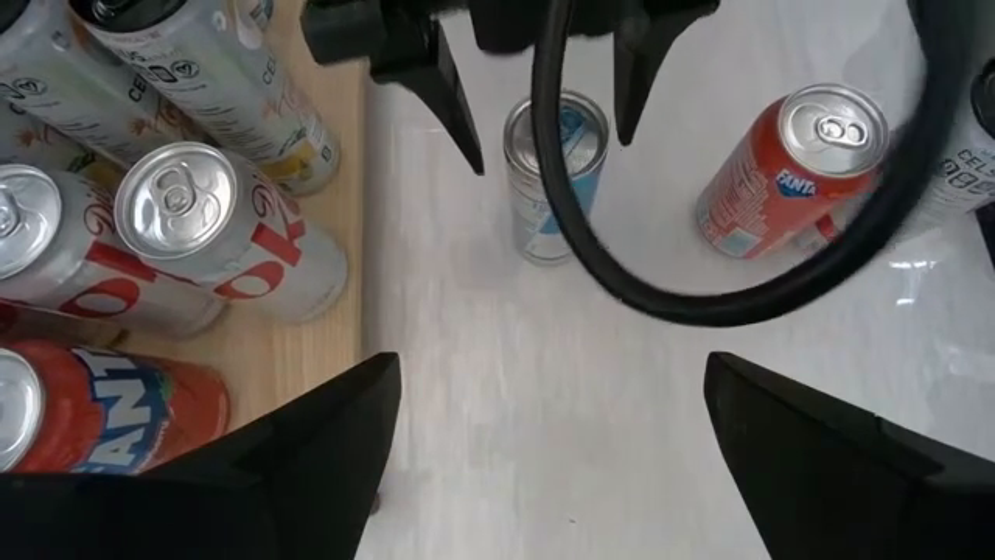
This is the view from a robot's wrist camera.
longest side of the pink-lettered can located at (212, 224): 125 mm.
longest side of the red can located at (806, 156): 124 mm.
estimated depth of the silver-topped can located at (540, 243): 333 mm.
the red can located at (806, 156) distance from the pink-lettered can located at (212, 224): 279 mm.
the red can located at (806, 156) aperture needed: 63 mm.
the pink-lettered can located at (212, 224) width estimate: 58 mm.
